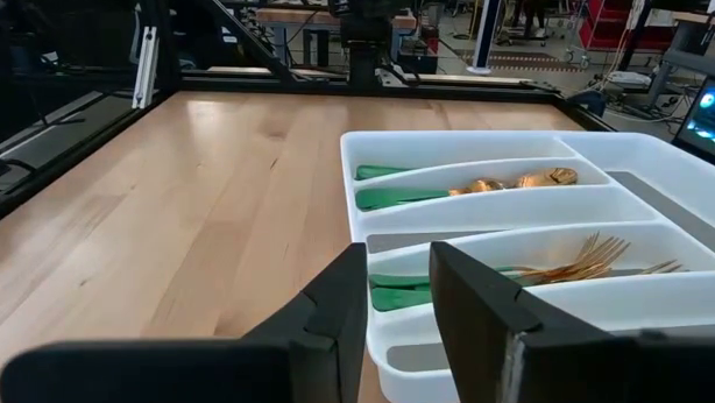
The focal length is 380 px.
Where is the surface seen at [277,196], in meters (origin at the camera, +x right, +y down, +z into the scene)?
(-0.081, -0.005, 0.389)

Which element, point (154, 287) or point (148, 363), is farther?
point (154, 287)

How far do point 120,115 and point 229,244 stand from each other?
0.37 metres

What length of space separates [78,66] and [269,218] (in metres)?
0.66

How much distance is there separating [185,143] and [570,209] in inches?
17.75

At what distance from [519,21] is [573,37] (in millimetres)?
756

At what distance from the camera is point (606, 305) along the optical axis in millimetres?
255

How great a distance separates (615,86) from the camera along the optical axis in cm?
363.3

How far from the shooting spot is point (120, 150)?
461 mm

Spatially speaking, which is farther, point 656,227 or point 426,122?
point 426,122

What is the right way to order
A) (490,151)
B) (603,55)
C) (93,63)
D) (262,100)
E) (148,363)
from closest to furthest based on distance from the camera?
(148,363) → (490,151) → (262,100) → (93,63) → (603,55)

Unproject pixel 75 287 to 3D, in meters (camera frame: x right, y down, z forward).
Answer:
(-0.203, 0.061, 0.272)

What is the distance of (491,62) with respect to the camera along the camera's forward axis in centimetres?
446.7

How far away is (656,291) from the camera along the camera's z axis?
0.25m

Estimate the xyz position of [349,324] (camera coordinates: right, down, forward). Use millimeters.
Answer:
(-1, 23, 70)

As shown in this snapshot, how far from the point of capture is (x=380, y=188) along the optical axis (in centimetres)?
39.4

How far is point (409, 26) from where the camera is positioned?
1.90 m

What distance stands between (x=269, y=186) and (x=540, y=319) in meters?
0.36

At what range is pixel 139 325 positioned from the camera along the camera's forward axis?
0.25m

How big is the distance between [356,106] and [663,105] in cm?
401.1

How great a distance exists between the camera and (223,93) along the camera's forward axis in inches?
27.00

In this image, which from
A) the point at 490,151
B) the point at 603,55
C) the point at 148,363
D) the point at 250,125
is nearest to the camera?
the point at 148,363

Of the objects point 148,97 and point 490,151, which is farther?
point 148,97
